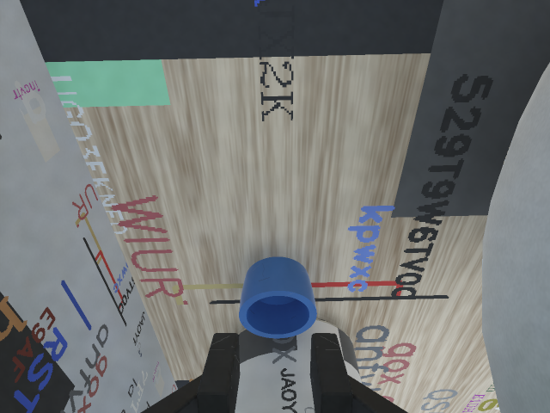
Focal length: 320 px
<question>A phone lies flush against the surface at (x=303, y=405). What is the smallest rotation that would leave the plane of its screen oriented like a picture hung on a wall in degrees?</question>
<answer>0</answer>
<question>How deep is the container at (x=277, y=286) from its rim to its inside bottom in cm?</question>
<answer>1.6</answer>
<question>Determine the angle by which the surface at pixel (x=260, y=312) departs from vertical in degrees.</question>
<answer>4</answer>
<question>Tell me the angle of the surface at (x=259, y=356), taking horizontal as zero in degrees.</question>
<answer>90</answer>
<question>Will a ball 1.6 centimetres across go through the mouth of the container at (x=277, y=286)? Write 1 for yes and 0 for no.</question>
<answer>1</answer>
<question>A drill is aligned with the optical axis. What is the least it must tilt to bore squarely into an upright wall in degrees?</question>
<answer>54</answer>
